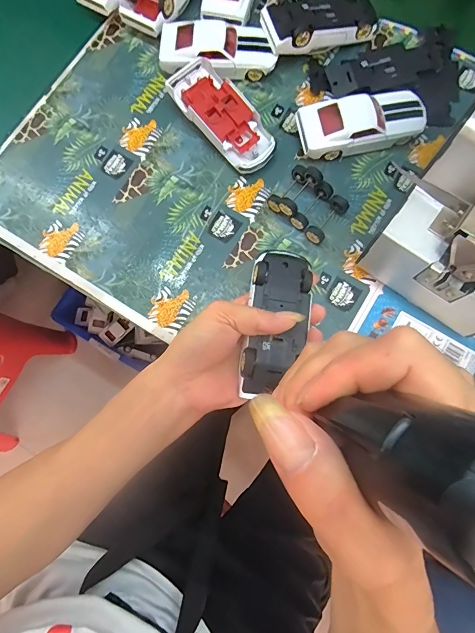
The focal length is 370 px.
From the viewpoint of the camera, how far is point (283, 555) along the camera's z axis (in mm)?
446

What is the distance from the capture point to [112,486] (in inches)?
12.09

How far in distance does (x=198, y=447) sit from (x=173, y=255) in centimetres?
35.8

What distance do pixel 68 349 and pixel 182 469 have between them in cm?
70.3

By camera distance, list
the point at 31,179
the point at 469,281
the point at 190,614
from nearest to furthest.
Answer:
1. the point at 469,281
2. the point at 190,614
3. the point at 31,179

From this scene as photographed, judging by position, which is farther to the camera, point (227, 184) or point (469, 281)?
point (227, 184)

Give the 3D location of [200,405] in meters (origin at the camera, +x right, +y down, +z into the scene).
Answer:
(-0.030, 0.071, 0.300)

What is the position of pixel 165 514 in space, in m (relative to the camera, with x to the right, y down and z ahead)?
(-0.093, 0.256, 0.481)

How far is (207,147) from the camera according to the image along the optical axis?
41.0 cm

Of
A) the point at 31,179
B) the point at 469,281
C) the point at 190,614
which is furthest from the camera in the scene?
the point at 31,179

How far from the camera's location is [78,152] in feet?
1.361

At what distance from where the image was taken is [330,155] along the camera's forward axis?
0.397 metres

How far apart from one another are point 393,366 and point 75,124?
444mm

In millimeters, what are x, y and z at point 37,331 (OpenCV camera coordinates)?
(-565, 42, 1050)

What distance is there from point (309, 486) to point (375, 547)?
3.0cm

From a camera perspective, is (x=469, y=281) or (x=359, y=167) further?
(x=359, y=167)

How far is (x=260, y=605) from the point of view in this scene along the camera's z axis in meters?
0.421

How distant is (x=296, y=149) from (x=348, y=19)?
15.4cm

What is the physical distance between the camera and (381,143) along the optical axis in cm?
38.9

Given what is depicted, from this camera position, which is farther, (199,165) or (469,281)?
(199,165)

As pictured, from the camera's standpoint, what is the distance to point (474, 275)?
0.287 meters

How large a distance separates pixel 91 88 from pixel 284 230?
0.927 ft

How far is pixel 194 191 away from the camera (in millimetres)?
402
